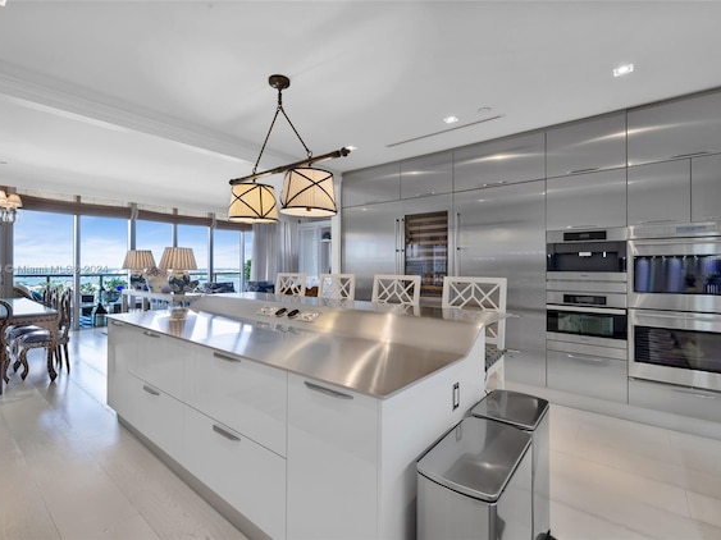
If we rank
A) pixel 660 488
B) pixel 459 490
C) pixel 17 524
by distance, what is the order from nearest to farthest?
pixel 459 490
pixel 17 524
pixel 660 488

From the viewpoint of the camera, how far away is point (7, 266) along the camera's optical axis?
5.42 m

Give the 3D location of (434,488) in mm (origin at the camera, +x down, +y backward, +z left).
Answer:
(676, -1085, -229)

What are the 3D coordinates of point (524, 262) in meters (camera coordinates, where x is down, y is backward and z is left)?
(-0.07, -3.48, -1.61)

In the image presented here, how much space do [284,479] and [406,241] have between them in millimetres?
3354

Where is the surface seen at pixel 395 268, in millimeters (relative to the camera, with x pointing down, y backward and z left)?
(-21, -4451, -437)

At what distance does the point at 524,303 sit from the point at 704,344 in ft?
4.19

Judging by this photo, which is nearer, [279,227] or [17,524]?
[17,524]

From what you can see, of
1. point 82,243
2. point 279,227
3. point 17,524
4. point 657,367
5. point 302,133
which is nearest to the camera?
point 17,524

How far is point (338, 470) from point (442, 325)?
2.71ft

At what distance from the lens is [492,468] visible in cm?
115

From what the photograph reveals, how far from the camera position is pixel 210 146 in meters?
3.51

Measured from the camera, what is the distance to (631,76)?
2.49m

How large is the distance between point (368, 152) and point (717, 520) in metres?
3.91

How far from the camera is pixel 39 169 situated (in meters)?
4.75

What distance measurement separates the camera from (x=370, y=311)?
6.66 feet

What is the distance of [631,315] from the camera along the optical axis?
2.95 meters

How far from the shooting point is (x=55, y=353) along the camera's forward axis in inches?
166

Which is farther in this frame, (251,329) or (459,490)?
(251,329)

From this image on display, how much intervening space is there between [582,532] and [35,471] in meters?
2.98

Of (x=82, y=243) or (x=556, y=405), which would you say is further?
(x=82, y=243)

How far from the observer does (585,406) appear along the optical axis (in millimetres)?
3139

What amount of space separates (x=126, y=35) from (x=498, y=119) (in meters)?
2.87
